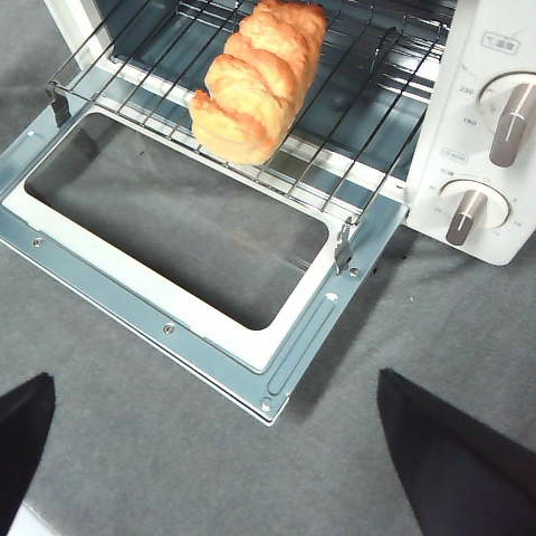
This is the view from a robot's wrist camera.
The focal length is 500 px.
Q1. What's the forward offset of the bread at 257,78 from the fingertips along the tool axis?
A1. 20.1 cm

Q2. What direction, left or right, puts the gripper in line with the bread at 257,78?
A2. right

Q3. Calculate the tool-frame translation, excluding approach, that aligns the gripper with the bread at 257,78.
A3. right 2.3 cm and up 6.8 cm

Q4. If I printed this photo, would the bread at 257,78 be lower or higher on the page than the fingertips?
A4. higher

